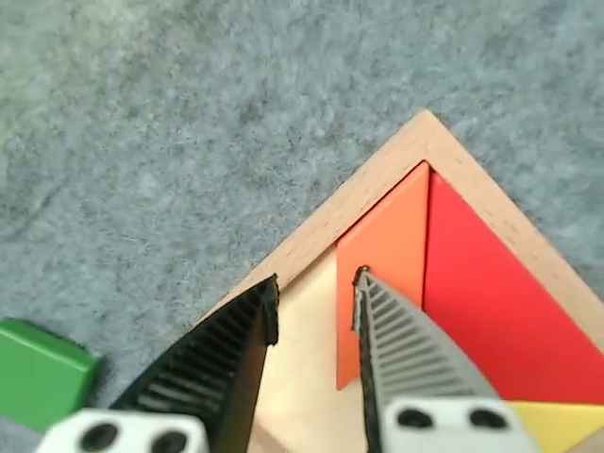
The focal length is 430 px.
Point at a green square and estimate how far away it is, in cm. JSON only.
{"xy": [47, 373], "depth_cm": 14.5}
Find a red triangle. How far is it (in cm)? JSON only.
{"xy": [483, 297], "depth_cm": 12.5}
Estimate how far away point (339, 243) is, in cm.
12.6
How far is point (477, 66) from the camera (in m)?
0.12
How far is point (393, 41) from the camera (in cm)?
12.0
